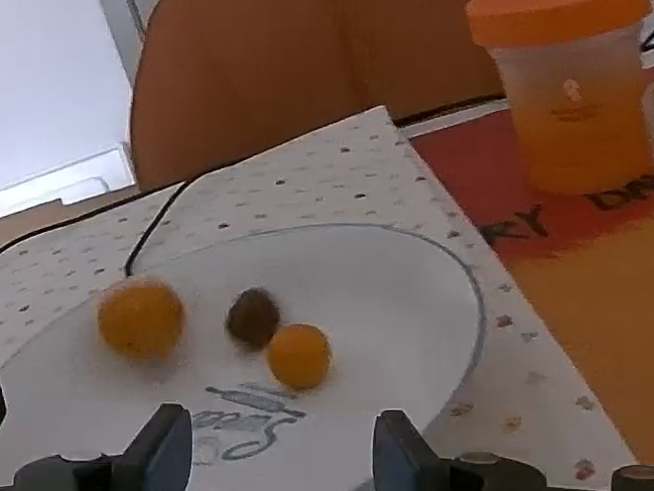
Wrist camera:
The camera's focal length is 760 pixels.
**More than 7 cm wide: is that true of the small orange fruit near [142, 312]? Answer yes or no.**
no

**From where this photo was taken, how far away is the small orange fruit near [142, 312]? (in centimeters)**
32.6

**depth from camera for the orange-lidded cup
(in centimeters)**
34.2

